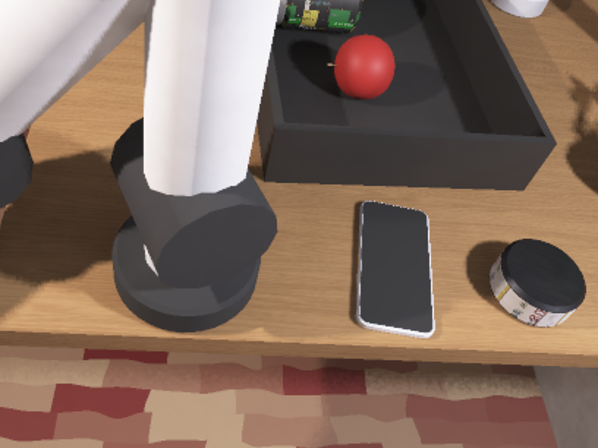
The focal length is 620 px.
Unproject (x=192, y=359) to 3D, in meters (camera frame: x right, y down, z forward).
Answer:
(-0.214, 0.274, 1.240)

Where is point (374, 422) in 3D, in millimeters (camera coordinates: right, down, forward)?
(151, 397, 1228)

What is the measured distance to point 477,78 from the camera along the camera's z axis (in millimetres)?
795

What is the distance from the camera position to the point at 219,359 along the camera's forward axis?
4.102 ft

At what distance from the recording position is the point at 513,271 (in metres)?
0.58

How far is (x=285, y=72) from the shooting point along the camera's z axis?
0.75 m

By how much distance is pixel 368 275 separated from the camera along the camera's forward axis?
1.894 ft

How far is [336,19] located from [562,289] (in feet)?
1.39

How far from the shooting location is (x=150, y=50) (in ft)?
1.15

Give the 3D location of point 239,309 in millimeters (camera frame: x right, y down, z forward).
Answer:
(-51, 74, 527)

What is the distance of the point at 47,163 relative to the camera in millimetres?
600

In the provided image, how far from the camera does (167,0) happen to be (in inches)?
12.35

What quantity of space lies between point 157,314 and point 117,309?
4.6 centimetres

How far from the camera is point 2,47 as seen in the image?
352mm
